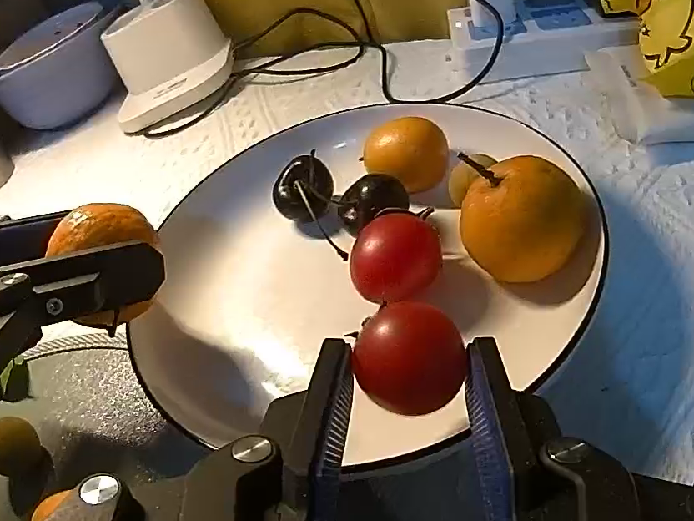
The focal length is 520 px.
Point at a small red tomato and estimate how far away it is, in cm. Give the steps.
Position in the image: (407, 359)
Endpoints: (370, 318), (451, 399)
Apparent size = sqrt((451 - 370)^2 + (399 - 318)^2) = 115 px
Real size ≈ 2.6 cm
Depth = focal length * real size / apparent size = 520 * 2.6 / 115 = 11.8 cm
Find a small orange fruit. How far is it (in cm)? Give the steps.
Position in the image: (407, 149)
Endpoints: (371, 132), (445, 169)
Apparent size = sqrt((445 - 371)^2 + (169 - 132)^2) = 83 px
Real size ≈ 3.5 cm
Depth = focal length * real size / apparent size = 520 * 3.5 / 83 = 21.9 cm
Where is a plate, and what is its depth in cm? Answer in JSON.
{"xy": [254, 291], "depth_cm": 20.1}
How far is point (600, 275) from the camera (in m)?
0.143
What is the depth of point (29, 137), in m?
0.398
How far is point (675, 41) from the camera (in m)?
0.209
